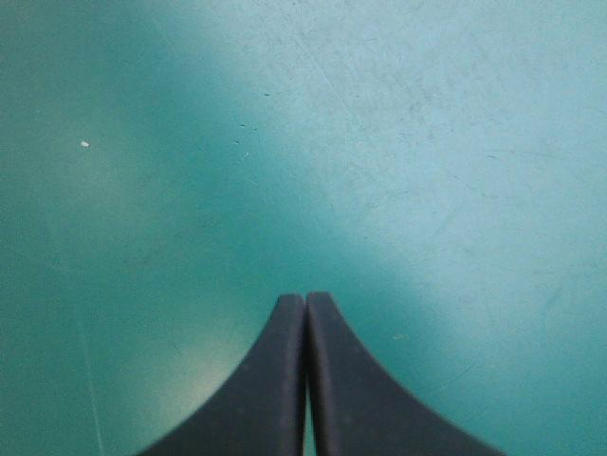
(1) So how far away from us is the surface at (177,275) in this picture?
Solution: About 34.1 cm.
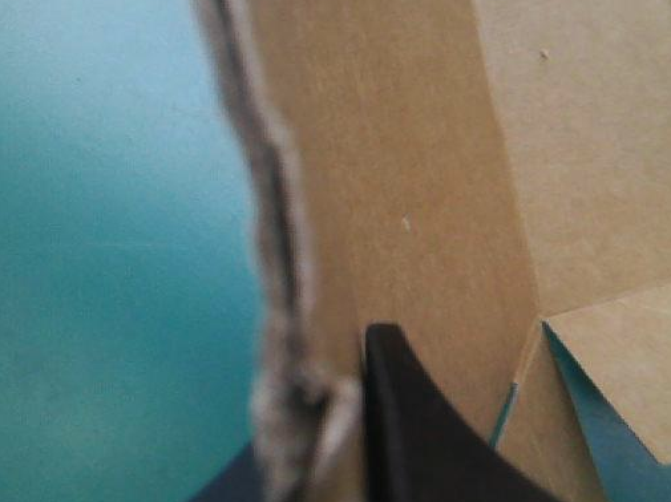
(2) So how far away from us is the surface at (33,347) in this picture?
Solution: About 41.0 cm.
